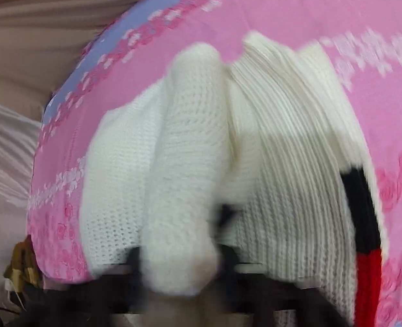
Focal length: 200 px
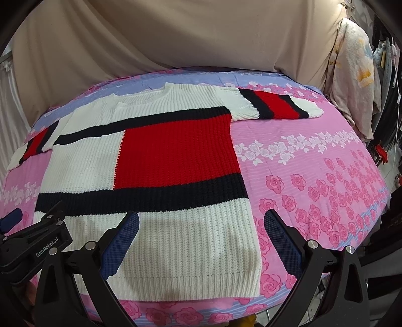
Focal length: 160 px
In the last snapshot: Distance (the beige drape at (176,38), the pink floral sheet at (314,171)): 24.5 inches
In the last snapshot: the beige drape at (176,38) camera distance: 16.7 inches
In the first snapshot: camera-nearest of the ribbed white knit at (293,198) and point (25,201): The ribbed white knit at (293,198)
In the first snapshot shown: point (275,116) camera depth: 6.3 inches
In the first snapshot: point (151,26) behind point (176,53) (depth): 2.8 inches
